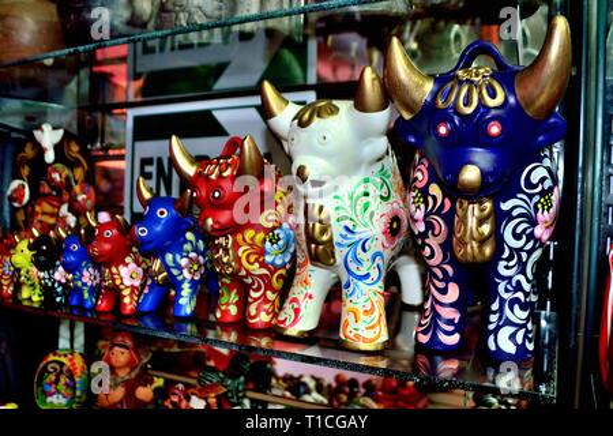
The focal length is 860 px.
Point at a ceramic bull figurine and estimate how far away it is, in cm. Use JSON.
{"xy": [481, 183], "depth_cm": 69.2}
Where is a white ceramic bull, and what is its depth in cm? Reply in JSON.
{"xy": [343, 210], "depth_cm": 78.9}
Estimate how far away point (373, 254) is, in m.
0.795
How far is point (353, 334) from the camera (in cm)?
78.7
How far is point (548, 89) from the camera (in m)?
0.678
